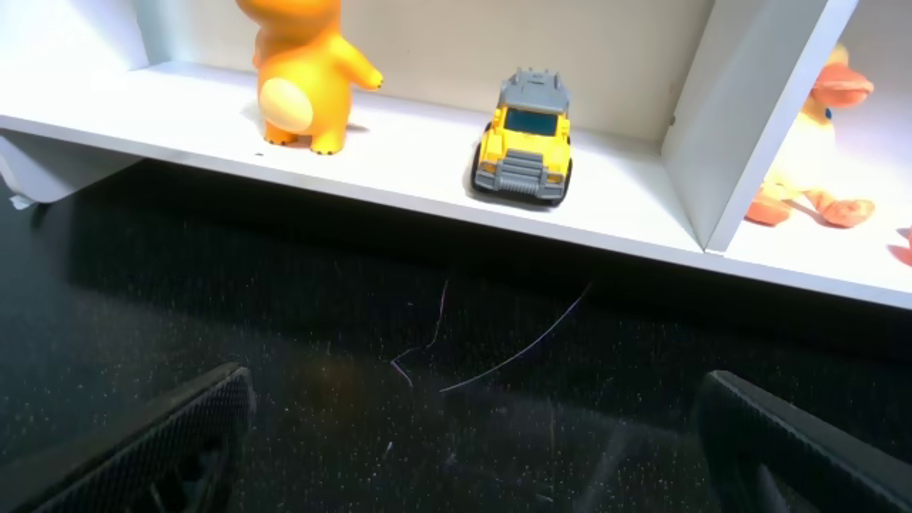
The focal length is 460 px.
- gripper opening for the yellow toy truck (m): 0.053
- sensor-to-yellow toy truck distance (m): 0.282
